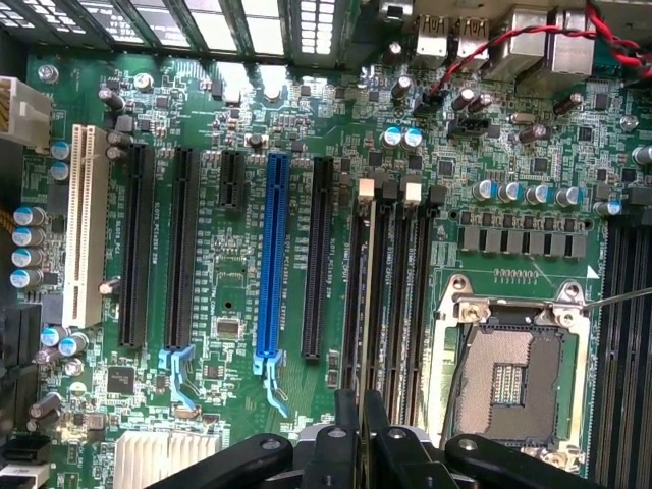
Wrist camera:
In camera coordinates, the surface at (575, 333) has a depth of 193 mm.
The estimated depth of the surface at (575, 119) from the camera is 191 mm.
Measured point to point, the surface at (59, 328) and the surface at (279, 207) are 113 mm apart.
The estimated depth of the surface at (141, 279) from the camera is 180 mm.
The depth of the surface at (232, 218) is 186 mm.
